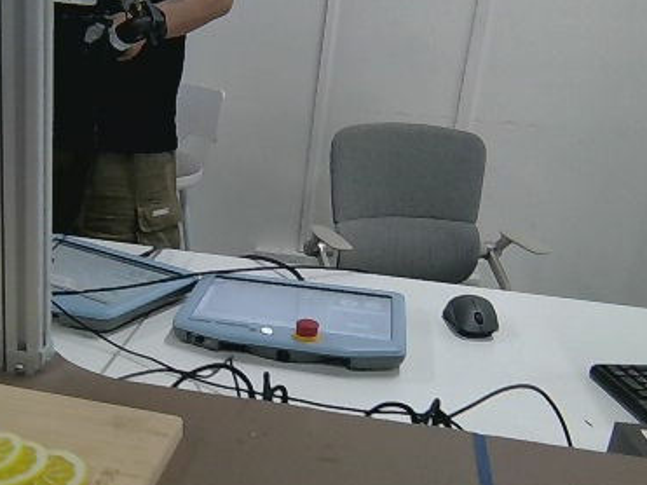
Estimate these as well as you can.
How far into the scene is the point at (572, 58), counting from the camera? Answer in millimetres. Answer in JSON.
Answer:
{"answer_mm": 2450}
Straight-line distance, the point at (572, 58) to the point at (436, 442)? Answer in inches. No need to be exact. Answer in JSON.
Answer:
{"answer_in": 79}
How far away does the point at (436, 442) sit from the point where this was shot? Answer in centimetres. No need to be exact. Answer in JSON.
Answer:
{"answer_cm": 65}
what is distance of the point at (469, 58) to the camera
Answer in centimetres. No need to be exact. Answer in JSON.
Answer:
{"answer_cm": 246}
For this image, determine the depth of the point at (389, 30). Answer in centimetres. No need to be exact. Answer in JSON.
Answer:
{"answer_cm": 245}
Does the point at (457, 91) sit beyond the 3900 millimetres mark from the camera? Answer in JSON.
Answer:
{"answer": false}
